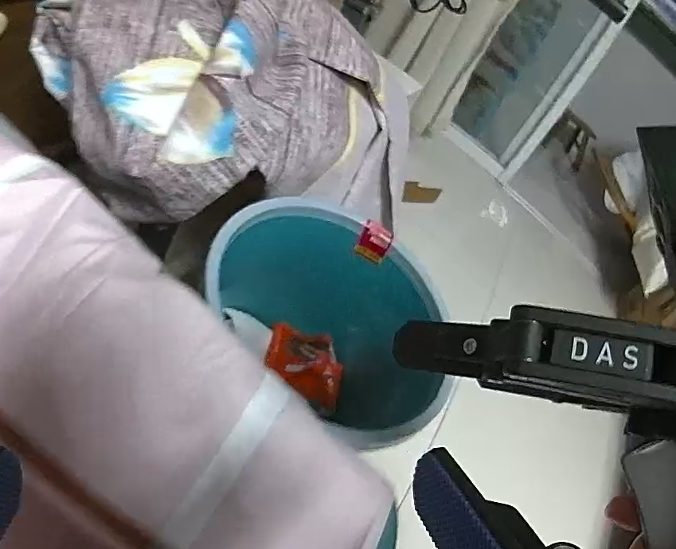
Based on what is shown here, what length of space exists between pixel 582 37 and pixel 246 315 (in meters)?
1.55

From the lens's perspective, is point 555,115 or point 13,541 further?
point 555,115

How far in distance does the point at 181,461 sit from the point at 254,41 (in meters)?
0.38

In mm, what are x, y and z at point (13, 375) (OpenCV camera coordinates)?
(-144, 44, 181)

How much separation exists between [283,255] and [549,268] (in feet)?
4.35

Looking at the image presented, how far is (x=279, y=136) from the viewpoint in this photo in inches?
17.55

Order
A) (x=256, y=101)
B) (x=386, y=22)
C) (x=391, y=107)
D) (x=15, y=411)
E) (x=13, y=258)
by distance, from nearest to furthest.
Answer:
(x=15, y=411)
(x=13, y=258)
(x=256, y=101)
(x=391, y=107)
(x=386, y=22)

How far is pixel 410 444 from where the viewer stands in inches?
34.63

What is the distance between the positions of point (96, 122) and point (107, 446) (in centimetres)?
32.2

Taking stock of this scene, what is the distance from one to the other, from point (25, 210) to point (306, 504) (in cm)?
21.7

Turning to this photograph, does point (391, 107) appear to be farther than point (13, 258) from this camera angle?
Yes

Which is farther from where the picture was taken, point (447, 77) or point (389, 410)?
point (447, 77)

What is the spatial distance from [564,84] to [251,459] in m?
1.68

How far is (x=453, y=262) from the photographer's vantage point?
1.29 meters

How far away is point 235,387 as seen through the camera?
0.766 feet

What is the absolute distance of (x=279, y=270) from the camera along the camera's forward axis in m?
0.51

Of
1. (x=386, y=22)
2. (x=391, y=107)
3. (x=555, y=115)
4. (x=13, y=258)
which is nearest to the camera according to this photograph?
(x=13, y=258)

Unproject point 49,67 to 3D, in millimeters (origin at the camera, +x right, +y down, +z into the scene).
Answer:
(-290, -232, 423)

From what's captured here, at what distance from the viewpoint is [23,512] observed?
0.15 m

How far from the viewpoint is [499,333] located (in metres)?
0.15

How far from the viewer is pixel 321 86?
517 millimetres

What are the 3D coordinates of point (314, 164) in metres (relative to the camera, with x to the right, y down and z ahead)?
(-0.020, -0.111, 0.487)

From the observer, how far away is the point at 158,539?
17.4 cm
